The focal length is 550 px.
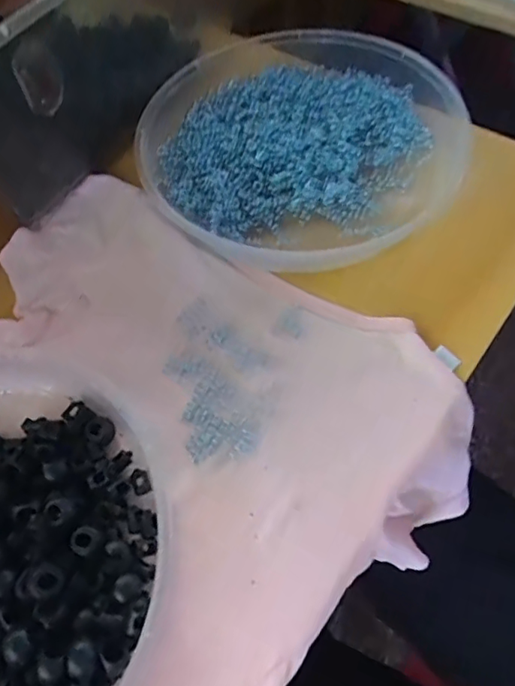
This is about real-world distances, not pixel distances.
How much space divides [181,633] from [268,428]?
0.388 feet

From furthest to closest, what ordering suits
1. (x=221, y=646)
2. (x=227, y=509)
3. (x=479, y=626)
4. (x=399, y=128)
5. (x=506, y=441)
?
(x=506, y=441) → (x=399, y=128) → (x=479, y=626) → (x=227, y=509) → (x=221, y=646)

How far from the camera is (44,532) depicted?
29.1 centimetres

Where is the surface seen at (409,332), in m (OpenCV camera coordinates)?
(0.095, -0.007, 0.340)

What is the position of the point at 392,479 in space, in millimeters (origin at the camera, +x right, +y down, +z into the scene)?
(77, 78, 310)

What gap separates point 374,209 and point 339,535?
22.6cm

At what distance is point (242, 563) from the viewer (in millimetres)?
294

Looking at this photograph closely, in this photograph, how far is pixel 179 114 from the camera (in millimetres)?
434

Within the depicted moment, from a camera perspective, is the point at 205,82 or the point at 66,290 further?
the point at 205,82

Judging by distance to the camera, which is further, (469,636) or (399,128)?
(399,128)

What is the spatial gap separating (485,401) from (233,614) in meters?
0.702

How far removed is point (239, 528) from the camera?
0.991 feet

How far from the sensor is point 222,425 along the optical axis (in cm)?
32.8

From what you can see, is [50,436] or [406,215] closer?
[50,436]

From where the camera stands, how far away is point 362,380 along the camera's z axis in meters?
0.336

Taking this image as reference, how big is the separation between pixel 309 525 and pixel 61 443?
0.501ft

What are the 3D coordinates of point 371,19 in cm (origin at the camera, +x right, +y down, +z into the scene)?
(15.4, -43.7, 73.6)

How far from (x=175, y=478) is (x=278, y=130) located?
0.857 ft

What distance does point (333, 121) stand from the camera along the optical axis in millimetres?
410

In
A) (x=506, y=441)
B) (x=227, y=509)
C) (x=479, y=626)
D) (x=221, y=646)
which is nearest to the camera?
(x=221, y=646)

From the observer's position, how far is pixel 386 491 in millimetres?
308

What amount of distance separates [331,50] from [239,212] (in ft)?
0.571

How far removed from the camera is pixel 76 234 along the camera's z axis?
0.412 metres
